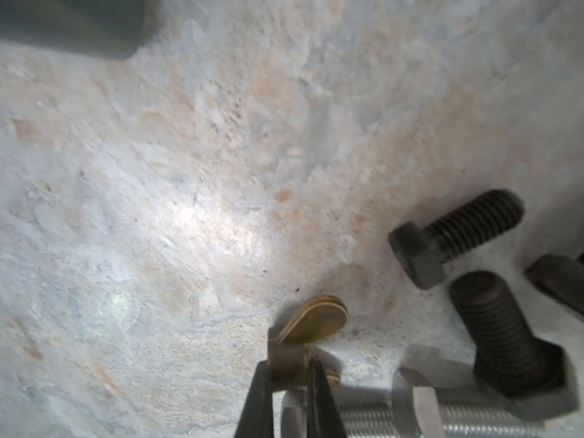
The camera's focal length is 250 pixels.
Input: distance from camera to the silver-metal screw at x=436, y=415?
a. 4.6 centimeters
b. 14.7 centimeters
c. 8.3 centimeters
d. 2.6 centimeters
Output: c
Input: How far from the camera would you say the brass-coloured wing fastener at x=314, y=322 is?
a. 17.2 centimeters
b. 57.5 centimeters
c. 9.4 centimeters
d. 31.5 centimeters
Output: c
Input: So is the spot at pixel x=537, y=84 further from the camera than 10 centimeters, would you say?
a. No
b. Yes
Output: a
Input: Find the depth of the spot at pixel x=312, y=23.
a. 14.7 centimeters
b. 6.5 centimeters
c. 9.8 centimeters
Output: b
